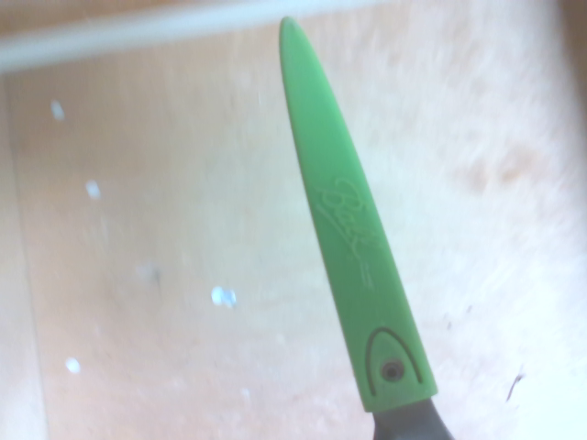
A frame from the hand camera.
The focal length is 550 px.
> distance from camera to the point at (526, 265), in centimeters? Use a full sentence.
The point at (526, 265) sits 37.0cm from the camera.
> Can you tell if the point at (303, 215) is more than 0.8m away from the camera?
no
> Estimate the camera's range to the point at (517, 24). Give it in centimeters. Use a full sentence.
The distance from the camera to the point at (517, 24) is 36.8cm.
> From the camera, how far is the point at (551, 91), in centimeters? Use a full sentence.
Along the camera's viewing axis, the point at (551, 91) is 36.9cm out.
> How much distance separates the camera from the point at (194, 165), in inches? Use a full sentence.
The distance between the lens and the point at (194, 165) is 14.8in.
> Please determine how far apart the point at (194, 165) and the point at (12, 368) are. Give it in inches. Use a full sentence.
From the point at (194, 165) to the point at (12, 368) it is 7.3in.
